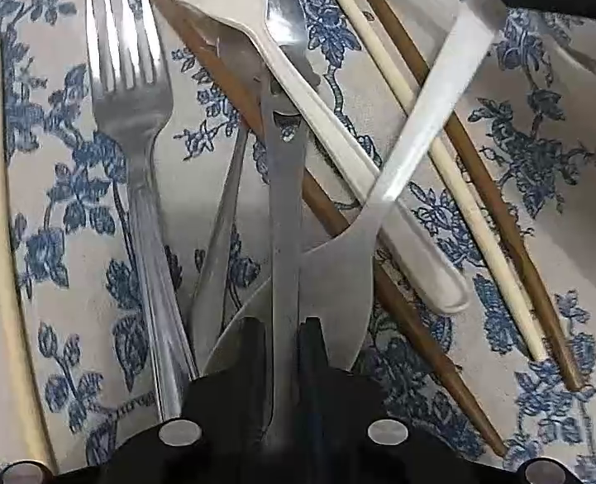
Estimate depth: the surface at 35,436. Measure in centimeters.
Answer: 11.9 centimeters
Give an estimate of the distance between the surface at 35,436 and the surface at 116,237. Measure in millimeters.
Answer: 62 millimeters
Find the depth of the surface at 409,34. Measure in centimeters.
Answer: 17.6 centimeters
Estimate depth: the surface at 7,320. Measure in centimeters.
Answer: 12.8 centimeters
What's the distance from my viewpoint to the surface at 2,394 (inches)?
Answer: 4.8 inches
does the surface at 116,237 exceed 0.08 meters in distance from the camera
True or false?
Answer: True
